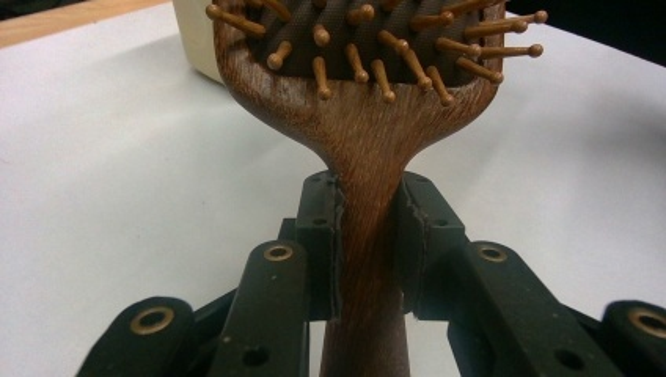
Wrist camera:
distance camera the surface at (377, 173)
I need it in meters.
~0.088 m
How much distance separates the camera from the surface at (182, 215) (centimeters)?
~19.3 cm
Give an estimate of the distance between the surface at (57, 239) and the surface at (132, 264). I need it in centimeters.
~4.4 cm
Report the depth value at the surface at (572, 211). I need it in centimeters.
~23.2 cm
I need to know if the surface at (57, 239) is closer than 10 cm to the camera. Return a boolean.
False
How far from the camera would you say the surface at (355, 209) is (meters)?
~0.088 m
